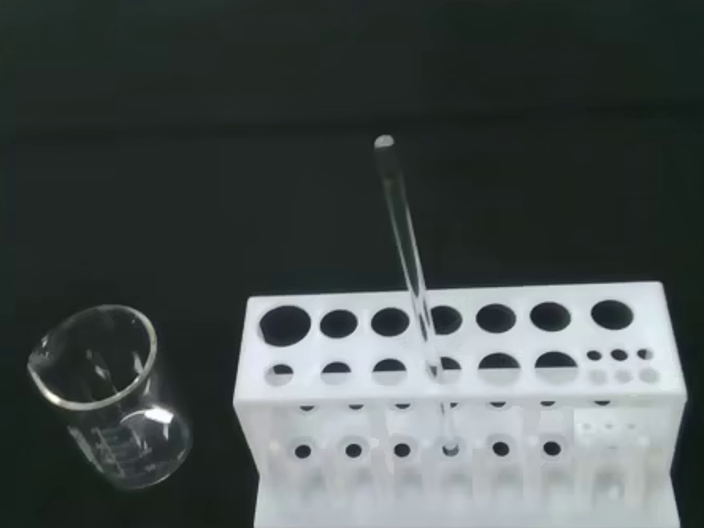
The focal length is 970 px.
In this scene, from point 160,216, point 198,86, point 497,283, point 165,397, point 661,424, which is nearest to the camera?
point 661,424

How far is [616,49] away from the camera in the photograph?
31.21 inches

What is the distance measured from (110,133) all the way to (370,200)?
23.7 cm

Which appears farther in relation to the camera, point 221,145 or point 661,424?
point 221,145

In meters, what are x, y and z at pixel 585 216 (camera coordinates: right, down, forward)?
(0.163, -0.033, 0.681)

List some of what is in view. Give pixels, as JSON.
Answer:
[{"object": "beaker", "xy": [122, 435]}]

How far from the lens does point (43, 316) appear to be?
0.675 m

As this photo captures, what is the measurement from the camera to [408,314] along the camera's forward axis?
0.531 m

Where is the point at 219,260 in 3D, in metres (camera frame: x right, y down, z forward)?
(-0.095, -0.002, 0.691)

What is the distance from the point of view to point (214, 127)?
2.582 feet

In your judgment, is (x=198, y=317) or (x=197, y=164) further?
(x=197, y=164)

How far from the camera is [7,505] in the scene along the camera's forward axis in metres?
0.583

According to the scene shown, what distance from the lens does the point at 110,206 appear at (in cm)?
74.0

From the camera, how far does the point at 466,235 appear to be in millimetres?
681

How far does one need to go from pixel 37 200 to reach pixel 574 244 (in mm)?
409

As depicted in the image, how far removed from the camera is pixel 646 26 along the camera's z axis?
0.808m

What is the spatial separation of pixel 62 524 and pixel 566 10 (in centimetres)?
57.6

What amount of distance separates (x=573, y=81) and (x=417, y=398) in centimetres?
37.8
